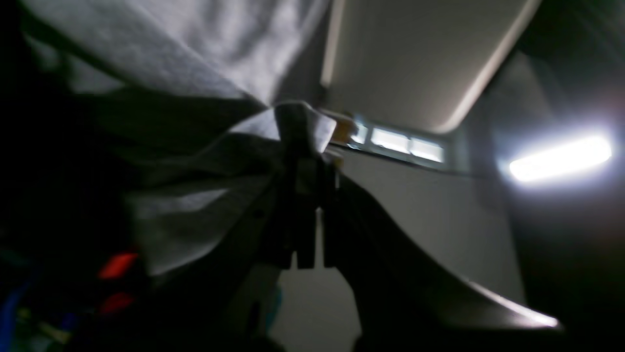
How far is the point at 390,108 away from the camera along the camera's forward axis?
906mm

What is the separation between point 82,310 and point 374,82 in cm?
85.9

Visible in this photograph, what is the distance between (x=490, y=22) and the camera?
64.9cm

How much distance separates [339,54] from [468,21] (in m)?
0.350

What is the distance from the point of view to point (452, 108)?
837 millimetres

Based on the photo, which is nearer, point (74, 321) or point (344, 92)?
point (74, 321)

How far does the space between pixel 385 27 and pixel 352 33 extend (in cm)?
9.5

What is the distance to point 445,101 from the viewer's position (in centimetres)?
82.9

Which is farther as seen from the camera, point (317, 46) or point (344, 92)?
point (344, 92)

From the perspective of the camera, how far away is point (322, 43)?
2.308 ft

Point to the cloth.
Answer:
(185, 64)

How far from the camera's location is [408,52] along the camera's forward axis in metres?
0.761

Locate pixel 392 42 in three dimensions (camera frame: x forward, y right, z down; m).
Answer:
(0.759, 0.227, -0.381)

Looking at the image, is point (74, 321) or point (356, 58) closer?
point (74, 321)

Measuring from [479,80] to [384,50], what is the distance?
0.281 metres

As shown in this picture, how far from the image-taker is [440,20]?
2.239 ft

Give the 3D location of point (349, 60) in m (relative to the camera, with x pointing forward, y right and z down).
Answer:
(0.837, 0.115, -0.363)

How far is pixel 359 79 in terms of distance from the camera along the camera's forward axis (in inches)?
34.34
